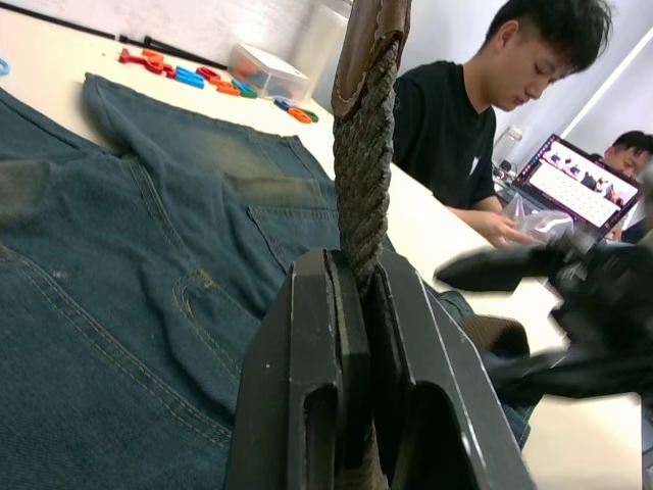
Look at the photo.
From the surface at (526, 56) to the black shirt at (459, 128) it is 20 cm.
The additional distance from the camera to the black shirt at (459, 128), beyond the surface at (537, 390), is 76 cm.
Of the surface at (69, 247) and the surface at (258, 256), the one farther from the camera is the surface at (258, 256).
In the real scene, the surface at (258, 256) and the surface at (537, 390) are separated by 21 cm, point to point.
